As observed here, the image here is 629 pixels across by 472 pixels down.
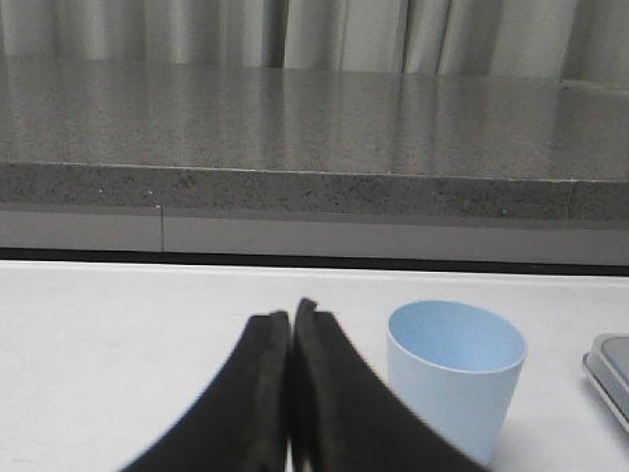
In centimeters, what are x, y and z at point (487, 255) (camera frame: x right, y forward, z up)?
(16.7, 63.6, -1.8)

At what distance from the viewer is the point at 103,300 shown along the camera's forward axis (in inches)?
21.46

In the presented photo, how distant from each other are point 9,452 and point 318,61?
0.951 meters

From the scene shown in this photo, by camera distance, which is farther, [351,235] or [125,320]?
[351,235]

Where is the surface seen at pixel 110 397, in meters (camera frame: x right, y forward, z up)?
(-0.134, 0.430, -0.106)

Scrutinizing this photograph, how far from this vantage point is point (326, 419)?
3.28 inches

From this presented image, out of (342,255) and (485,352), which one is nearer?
(485,352)

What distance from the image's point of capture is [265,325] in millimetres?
120

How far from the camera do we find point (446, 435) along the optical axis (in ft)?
1.170

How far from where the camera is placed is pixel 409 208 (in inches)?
23.49

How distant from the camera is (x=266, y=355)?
0.345ft

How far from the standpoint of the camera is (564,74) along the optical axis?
121.3 cm

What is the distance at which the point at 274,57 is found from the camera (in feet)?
3.880

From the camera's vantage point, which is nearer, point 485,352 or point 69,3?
point 485,352

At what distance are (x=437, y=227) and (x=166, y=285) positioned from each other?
258 millimetres

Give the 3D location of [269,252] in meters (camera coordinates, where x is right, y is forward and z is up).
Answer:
(-0.043, 0.622, -0.016)

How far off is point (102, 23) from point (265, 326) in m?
1.105

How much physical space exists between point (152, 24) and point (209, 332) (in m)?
0.816

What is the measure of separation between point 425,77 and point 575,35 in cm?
30.7

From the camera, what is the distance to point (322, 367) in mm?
99

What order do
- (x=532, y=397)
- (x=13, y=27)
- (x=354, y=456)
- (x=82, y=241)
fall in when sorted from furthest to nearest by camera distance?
(x=13, y=27) > (x=82, y=241) > (x=532, y=397) > (x=354, y=456)

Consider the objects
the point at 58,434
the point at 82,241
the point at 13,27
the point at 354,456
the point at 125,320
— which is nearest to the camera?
the point at 354,456

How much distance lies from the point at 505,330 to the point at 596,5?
1.048 meters
